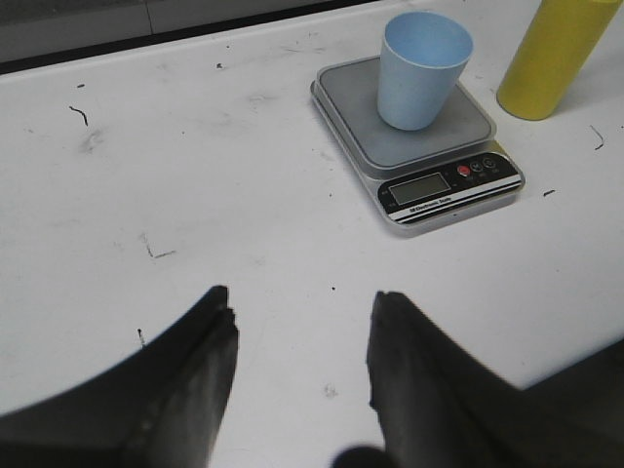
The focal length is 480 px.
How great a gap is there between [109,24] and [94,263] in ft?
0.942

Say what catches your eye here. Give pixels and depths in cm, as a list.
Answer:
- scale (443, 190): 43.2 cm

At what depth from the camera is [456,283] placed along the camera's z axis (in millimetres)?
403

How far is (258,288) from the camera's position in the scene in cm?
38.8

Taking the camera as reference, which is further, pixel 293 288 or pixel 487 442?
pixel 293 288

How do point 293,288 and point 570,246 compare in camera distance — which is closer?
point 293,288

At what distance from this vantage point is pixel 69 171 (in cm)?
44.4

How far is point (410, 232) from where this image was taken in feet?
1.401

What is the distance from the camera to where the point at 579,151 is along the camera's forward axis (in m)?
0.504

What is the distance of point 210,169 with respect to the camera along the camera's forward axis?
0.457 meters

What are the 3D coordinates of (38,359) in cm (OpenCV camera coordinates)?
(-19.6, 10.5, 34.4)

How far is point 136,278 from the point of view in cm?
38.5

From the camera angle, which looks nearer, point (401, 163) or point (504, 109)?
point (401, 163)

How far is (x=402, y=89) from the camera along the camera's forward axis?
15.92 inches

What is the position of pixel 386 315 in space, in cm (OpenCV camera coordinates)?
(1.7, 2.4, 11.0)

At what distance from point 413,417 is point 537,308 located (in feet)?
1.142

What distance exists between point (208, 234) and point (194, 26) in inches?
11.58

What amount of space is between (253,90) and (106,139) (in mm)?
160
